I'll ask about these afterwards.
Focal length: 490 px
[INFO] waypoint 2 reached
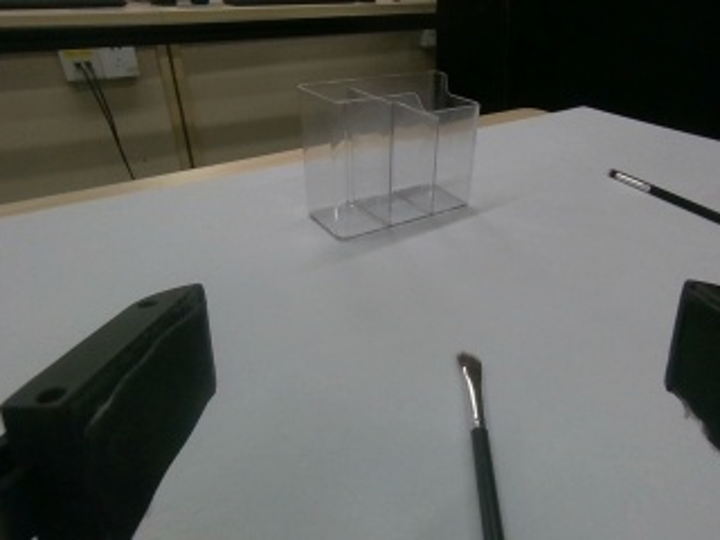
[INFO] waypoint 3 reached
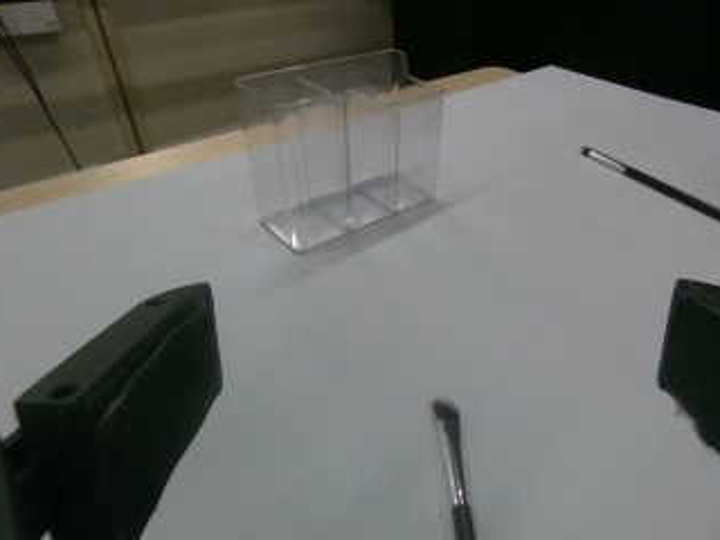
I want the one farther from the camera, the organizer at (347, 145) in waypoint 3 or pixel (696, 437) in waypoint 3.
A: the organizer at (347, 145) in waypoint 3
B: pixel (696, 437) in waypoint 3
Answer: A
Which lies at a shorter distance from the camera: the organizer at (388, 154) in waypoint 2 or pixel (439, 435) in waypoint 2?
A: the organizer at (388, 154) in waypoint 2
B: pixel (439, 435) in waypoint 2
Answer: B
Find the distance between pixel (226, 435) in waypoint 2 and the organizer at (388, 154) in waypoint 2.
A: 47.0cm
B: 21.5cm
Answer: B
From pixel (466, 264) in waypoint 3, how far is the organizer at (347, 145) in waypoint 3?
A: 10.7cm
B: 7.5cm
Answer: A
